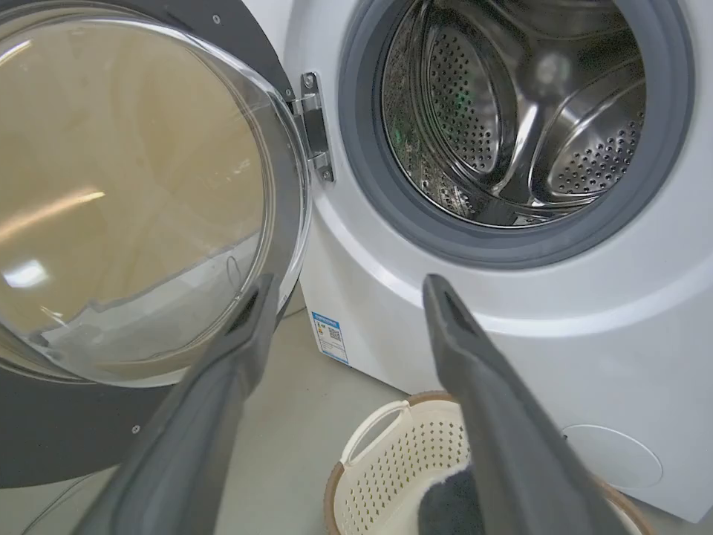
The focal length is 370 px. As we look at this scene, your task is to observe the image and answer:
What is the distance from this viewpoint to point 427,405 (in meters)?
0.49

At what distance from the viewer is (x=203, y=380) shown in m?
0.07

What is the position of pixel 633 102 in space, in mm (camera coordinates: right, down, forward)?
(426, -253, 556)

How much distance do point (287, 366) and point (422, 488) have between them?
1.223 feet

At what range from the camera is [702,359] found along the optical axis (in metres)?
0.33

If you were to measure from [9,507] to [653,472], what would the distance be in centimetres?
96.0

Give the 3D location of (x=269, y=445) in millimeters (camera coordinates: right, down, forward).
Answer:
(-153, 312, 636)

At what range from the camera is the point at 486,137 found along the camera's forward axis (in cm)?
73.2

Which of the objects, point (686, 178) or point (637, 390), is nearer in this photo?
point (686, 178)

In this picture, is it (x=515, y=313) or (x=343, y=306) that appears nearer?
(x=515, y=313)

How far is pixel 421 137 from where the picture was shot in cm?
77.8

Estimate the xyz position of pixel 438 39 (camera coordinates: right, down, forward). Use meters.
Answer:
(0.159, -0.440, 0.697)

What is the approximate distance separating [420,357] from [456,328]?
504 mm

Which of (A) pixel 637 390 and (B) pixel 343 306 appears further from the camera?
(B) pixel 343 306

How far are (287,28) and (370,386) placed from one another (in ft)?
1.96

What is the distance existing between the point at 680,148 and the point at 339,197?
369mm

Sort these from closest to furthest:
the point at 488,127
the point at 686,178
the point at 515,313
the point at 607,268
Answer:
the point at 686,178, the point at 607,268, the point at 515,313, the point at 488,127

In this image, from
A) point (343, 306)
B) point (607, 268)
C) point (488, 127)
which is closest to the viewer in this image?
point (607, 268)

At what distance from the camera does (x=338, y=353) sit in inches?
28.21

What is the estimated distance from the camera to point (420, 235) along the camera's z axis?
1.572ft

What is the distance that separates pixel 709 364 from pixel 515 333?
17.4cm

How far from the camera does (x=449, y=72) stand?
71.4cm

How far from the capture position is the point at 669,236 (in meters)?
0.32
